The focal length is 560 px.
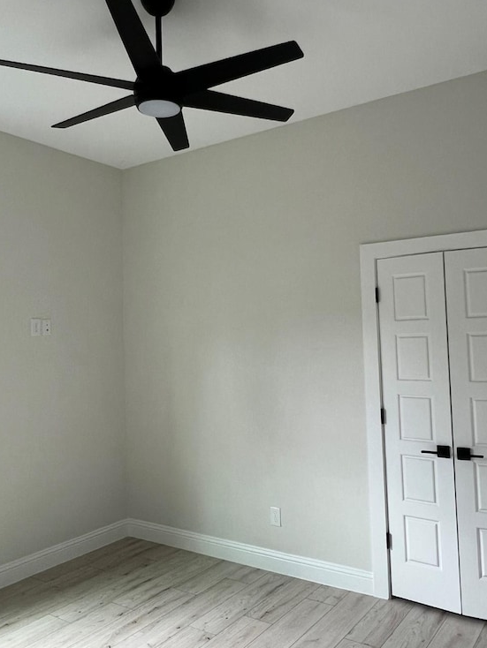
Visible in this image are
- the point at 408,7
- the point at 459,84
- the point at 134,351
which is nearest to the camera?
the point at 408,7

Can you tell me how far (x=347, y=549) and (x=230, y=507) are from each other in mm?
884

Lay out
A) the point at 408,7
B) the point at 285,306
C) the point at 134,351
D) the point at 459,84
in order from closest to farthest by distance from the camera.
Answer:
the point at 408,7 → the point at 459,84 → the point at 285,306 → the point at 134,351

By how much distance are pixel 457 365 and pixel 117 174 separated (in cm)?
301

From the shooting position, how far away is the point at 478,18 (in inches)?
98.5

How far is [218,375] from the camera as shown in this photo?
3.98 metres

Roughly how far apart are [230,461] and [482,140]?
2.53 m

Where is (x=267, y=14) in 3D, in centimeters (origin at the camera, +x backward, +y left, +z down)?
(-247, -11, -137)

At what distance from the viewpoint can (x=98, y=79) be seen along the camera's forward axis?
2.17 m

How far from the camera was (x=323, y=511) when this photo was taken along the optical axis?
350 cm

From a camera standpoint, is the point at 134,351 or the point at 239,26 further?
the point at 134,351

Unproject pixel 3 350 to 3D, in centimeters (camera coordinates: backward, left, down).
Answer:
(-365, 155, 17)

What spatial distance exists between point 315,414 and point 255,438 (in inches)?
19.3

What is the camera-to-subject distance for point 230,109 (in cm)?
231

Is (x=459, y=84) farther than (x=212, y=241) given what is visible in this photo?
No

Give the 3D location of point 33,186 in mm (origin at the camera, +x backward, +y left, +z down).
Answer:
(-3879, 1450, -948)

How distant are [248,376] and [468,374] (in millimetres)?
1432

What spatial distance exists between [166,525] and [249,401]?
123 centimetres

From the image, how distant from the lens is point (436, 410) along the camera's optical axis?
10.2ft

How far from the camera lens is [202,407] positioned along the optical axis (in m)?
4.05

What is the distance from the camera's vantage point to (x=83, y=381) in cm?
418

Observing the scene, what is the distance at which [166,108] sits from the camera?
7.22 feet
